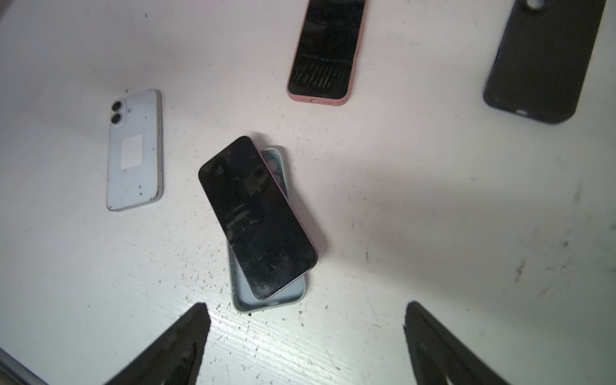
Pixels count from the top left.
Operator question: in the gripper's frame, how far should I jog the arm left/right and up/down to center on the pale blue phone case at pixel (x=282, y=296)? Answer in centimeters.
Move the gripper 2.2 cm left and 9.4 cm down.
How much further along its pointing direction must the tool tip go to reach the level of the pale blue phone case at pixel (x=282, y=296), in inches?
Something like 3.3 in.
